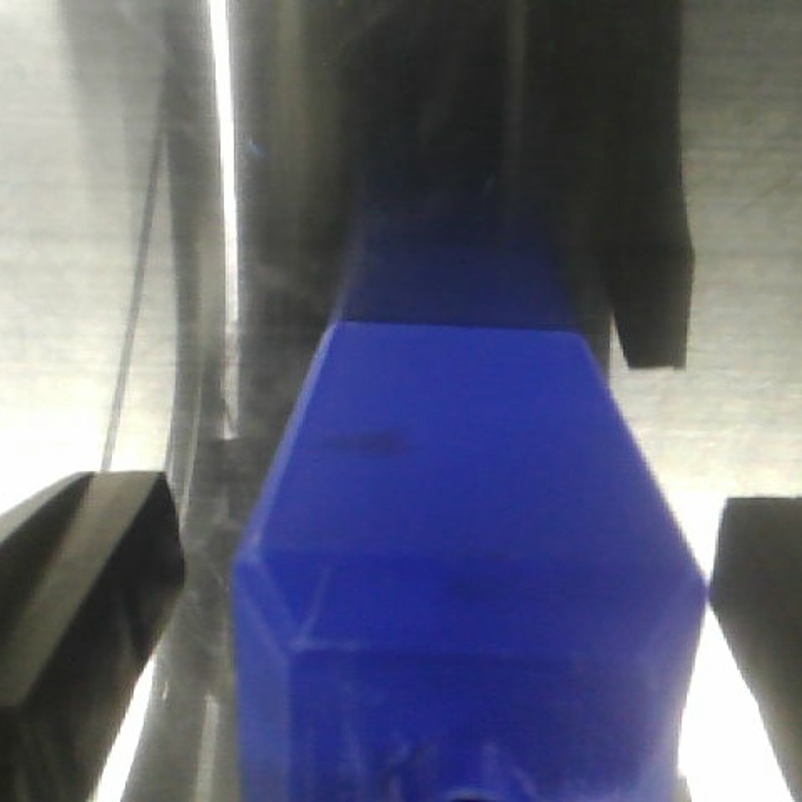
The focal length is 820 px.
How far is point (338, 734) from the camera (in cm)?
7.4
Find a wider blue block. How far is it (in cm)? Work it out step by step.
Position in the image: (470, 592)
Edges: (238, 562), (692, 562)
Apparent size = 692 − 238 = 454 px
True size ≈ 4.4 cm
Depth = focal length × true size ÷ apparent size = 820 × 4.4 ÷ 454 = 7.9 cm
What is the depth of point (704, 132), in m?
0.124
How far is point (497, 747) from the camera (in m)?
0.075
